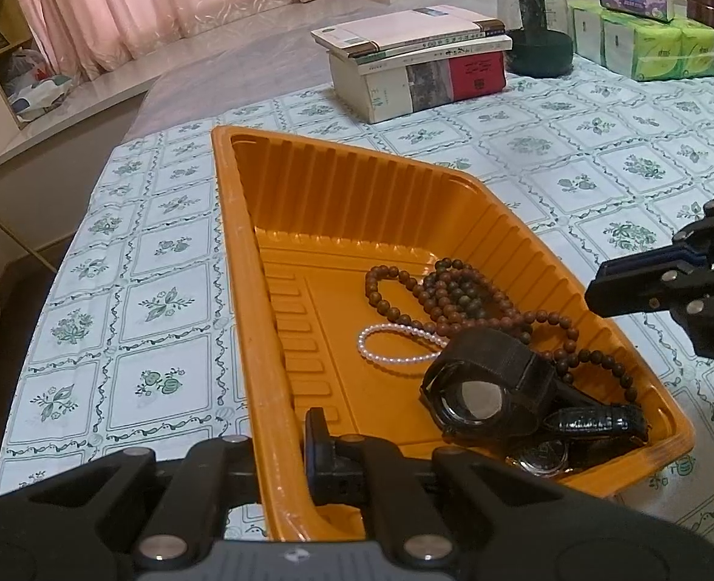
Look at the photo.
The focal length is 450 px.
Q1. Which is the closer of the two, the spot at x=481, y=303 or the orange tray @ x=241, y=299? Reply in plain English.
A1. Weighing the spot at x=481, y=303 against the orange tray @ x=241, y=299 for camera distance, the nearer is the orange tray @ x=241, y=299.

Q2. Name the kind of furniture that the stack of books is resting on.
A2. A cloth-covered table

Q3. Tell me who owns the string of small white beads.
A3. I can't tell who owns the white beads from a photo.

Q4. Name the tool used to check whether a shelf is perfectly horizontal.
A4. A spirit level

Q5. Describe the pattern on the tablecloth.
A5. Green floral sprigs in square panels on white

